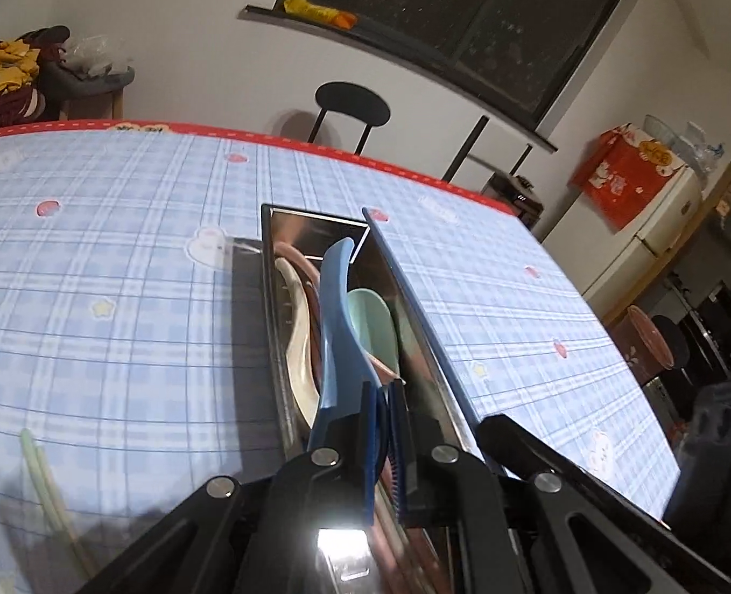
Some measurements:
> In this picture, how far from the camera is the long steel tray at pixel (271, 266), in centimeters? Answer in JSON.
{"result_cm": 19.0}
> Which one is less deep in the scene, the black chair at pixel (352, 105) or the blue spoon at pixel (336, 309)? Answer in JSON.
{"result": "blue spoon"}
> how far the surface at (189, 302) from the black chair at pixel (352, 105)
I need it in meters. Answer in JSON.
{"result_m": 0.931}
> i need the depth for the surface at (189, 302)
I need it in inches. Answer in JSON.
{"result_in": 7.7}
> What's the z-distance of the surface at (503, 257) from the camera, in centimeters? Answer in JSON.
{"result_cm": 45.4}
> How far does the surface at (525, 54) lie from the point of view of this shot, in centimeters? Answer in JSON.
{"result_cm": 113.3}
